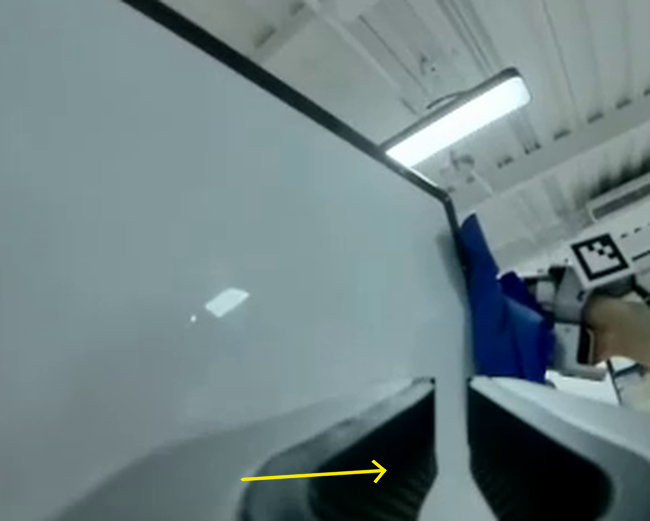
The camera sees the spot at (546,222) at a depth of 284 cm.
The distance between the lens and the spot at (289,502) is 7 cm.
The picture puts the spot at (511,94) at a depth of 94 cm.
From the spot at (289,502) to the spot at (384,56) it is 163 cm.
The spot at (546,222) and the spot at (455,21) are 245 cm apart.
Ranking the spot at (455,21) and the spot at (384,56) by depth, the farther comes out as the spot at (384,56).
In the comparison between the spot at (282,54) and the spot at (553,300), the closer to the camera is the spot at (553,300).
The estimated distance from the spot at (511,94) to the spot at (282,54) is 96 cm.
